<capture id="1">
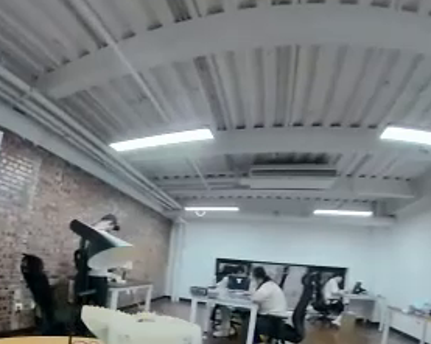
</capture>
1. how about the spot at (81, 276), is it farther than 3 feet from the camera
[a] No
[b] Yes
b
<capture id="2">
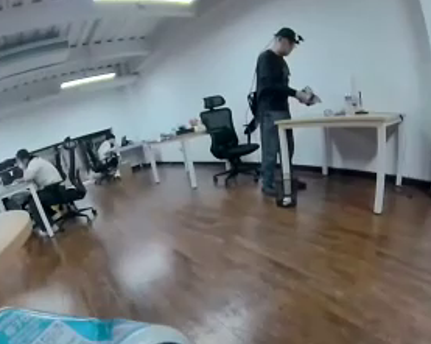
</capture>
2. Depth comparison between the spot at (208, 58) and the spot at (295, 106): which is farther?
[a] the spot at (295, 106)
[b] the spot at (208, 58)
b
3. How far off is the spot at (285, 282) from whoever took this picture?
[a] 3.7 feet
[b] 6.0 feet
a
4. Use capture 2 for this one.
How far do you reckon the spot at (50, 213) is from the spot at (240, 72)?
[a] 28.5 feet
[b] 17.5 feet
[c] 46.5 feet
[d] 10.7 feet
d
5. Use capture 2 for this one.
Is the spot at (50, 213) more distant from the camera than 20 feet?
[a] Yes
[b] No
b
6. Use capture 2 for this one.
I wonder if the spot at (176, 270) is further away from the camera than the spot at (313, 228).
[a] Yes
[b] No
b
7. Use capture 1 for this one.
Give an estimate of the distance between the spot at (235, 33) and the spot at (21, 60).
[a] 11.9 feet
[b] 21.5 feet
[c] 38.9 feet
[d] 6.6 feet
d
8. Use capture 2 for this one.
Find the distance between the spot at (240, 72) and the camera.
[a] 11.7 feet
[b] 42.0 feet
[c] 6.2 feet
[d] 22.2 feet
a
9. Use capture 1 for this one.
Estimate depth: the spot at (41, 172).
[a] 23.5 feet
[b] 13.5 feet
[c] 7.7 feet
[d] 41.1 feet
c
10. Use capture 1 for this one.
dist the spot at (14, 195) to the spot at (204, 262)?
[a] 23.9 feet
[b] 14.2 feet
b
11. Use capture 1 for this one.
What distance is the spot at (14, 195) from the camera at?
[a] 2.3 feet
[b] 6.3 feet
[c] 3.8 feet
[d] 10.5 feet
b
